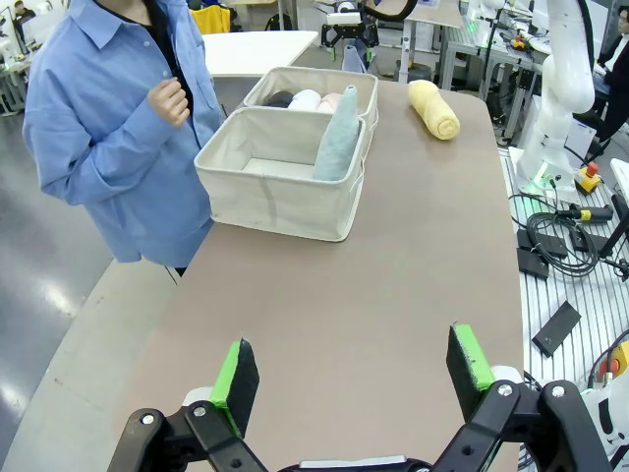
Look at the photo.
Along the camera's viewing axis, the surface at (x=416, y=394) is 0.462 m out.
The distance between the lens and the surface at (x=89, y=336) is 1.460 m.
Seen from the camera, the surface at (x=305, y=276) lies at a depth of 0.602 m.
